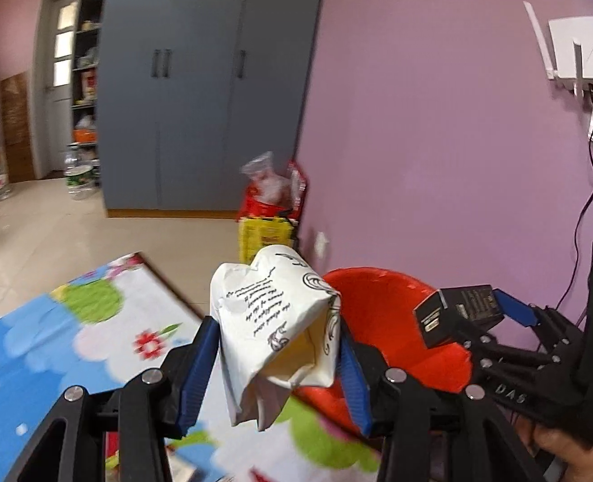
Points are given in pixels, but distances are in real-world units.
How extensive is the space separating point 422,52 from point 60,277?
1.711m

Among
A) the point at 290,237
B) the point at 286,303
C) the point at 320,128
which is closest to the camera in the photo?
the point at 286,303

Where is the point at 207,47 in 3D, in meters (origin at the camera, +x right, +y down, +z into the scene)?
(-0.441, -1.027, 1.141)

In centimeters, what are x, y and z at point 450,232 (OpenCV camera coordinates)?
(29.2, -1.8, 46.7)

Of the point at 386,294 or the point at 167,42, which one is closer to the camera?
the point at 386,294

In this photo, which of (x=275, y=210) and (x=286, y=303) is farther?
(x=275, y=210)

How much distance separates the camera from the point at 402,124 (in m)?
0.614

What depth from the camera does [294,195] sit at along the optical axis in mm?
1470

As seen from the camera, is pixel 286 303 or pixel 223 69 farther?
pixel 223 69

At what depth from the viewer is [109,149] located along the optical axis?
1.292 m

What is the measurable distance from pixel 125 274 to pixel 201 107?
49.75 inches

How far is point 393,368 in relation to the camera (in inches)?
3.07

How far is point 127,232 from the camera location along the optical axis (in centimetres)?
144.5

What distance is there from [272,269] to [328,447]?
21.6 cm

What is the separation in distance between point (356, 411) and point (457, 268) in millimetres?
463

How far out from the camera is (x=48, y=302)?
0.892ft

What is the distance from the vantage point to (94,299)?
0.305 m

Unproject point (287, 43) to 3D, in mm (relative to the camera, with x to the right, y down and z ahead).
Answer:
(-28, -1070, 1225)

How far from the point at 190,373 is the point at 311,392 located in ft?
0.690

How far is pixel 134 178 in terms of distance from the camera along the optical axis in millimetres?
1438

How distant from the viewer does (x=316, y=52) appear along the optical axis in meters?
1.246

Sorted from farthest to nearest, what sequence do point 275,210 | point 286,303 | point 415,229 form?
1. point 275,210
2. point 415,229
3. point 286,303

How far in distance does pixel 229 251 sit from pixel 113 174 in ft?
2.871
